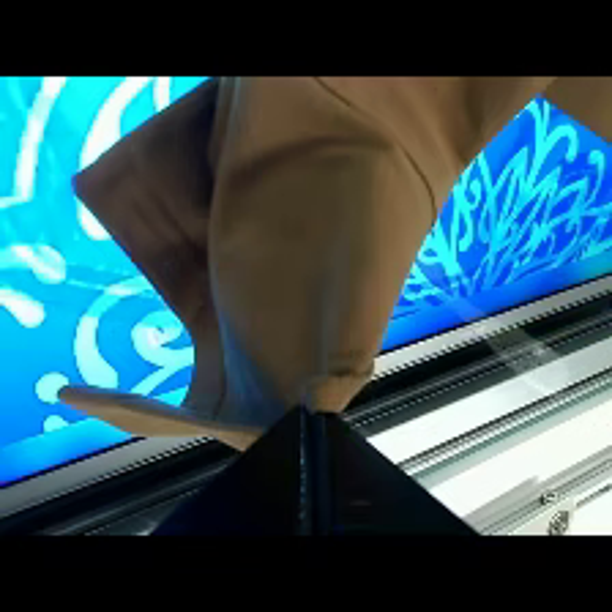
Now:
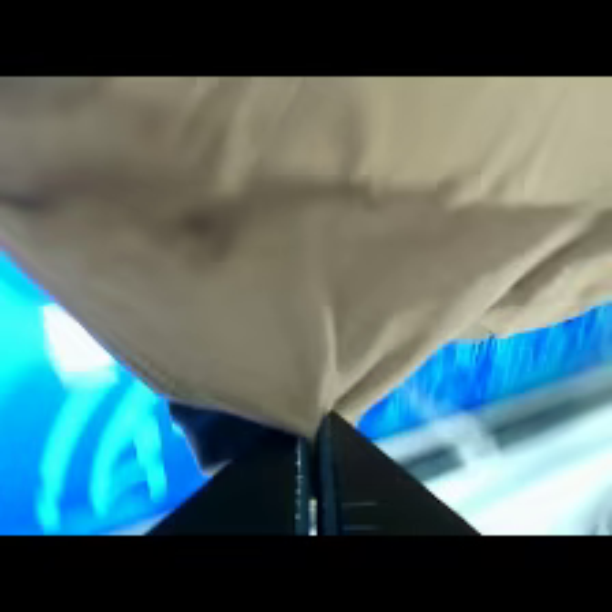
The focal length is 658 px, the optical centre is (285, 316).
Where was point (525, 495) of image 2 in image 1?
[575, 432]
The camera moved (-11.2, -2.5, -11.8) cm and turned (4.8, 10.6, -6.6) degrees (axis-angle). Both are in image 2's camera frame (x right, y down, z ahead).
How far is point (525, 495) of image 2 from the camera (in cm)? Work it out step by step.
Match in image 1: (575, 432)
Lens distortion: small
With the camera's turn undone = (575, 432) rotated by (-4.8, -10.6, 6.6) degrees = (426, 506)
Shift in x = 426 - 525 = -99 px
Pixels from centre = 426 - 285 = 141 px
Depth = (focal length · move right - pixels from centre · move ahead) / shift = (658 · (-11.2) - 141 · (-11.8)) / (-99) = (-7369.6 - (-1663.8)) / (-99) = -5705.8 / (-99) = 57.6 cm
